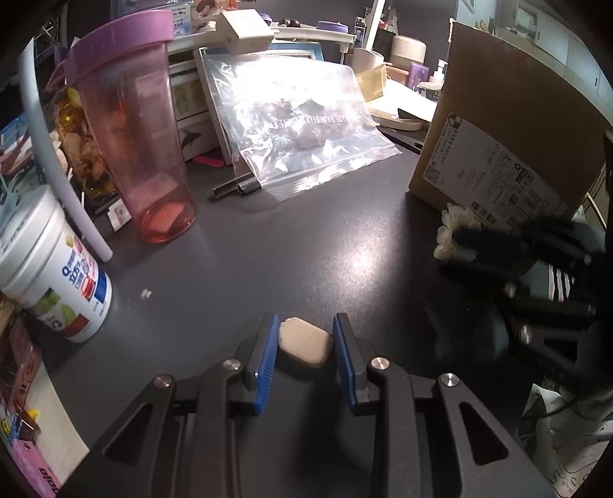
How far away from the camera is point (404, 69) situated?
0.402 m

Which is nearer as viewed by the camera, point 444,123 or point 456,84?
point 456,84

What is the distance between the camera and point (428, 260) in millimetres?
170

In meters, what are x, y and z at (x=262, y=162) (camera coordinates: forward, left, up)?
(0.191, 0.037, 0.084)

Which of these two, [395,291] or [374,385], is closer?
[374,385]

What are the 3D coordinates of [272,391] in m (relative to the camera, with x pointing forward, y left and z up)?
(0.109, 0.017, -0.070)

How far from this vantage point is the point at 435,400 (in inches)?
2.42

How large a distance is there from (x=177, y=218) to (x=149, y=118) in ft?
0.270

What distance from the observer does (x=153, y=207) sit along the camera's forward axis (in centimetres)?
14.2

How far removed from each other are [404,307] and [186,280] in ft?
0.489

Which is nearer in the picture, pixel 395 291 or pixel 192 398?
pixel 192 398

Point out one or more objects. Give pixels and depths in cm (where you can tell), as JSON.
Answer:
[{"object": "beige soft block", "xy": [305, 342], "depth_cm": 11.7}, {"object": "white pole", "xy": [58, 165]}, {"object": "clear zip bag", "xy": [307, 119]}, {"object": "white tub", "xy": [50, 268]}, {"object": "dark table", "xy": [307, 245], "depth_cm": 17.2}, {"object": "cardboard box", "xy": [510, 126]}]

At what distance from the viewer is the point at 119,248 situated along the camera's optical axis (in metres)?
0.159

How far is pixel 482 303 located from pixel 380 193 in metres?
0.142

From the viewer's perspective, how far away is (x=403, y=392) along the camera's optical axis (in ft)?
0.206

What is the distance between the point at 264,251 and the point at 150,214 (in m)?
0.092

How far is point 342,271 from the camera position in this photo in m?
0.160

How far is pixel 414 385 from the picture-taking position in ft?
0.228
